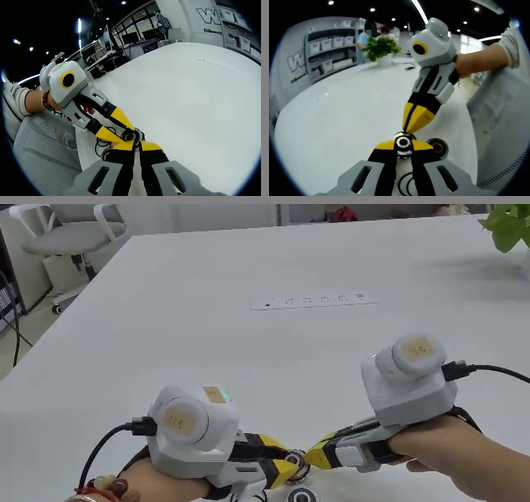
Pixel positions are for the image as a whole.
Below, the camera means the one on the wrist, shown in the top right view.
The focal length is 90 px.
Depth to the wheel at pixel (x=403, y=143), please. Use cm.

Approx. 12.1 centimetres.

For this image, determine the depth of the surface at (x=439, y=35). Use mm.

Approx. 101 millimetres.

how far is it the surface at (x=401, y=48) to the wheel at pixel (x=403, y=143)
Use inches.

Approx. 30.1 inches.

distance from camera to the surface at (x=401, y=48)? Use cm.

Approx. 67.5 centimetres.

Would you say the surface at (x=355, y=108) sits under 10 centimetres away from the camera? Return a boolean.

False

